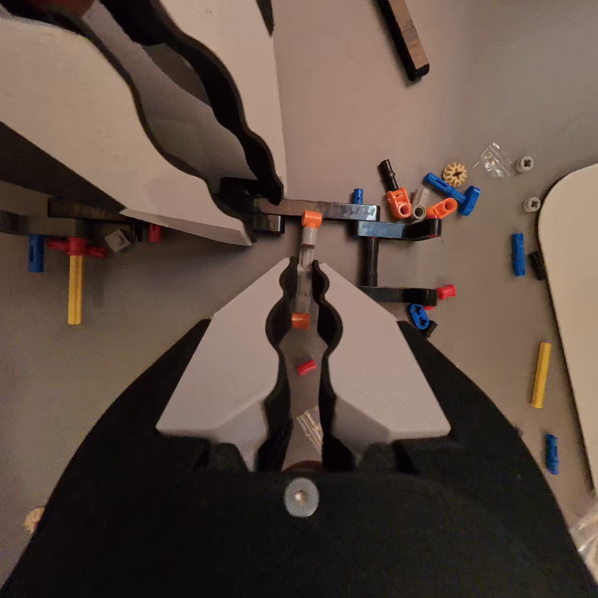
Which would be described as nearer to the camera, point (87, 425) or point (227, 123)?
point (227, 123)

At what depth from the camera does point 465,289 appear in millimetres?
166

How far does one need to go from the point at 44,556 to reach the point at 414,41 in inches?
8.25

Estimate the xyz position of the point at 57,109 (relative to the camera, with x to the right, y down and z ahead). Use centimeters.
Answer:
(-5.2, -4.1, 6.5)

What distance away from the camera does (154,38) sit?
0.084 meters

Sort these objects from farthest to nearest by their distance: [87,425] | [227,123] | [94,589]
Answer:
[87,425], [227,123], [94,589]

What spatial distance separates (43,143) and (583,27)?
9.92 inches

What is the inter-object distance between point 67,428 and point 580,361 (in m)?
0.285

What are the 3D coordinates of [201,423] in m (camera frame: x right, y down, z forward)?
(-0.021, 0.027, 0.066)

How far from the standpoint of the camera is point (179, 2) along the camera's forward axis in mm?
70

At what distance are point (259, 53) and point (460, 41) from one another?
125 millimetres

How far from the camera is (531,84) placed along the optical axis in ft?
0.506

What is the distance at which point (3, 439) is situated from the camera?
0.150 m

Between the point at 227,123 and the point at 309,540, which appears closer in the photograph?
the point at 309,540

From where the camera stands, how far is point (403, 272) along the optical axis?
161 mm

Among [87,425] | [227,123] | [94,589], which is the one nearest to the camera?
[94,589]

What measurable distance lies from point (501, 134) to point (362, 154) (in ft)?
0.256

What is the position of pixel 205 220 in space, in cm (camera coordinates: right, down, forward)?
(-3.3, -2.8, 10.8)

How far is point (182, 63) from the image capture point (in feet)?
0.338

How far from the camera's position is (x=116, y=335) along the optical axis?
0.150 metres

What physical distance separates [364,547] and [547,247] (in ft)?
0.620

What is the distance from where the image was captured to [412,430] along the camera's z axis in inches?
2.53

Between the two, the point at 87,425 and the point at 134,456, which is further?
the point at 87,425
